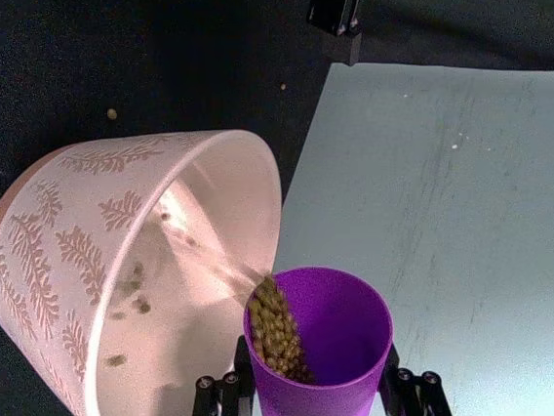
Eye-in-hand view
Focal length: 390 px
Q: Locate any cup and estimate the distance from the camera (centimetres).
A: (341,329), 16.1 centimeters
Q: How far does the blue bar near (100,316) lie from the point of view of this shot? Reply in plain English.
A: I can't tell, because I don't see any blue bar.
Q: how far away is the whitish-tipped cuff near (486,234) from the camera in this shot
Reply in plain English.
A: I can't find the whitish-tipped cuff in this picture.
